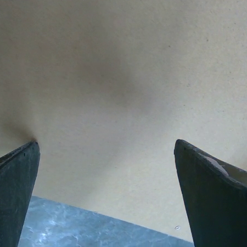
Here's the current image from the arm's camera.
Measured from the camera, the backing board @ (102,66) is 14.0 cm away.
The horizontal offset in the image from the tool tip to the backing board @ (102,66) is 0.1 cm to the left.
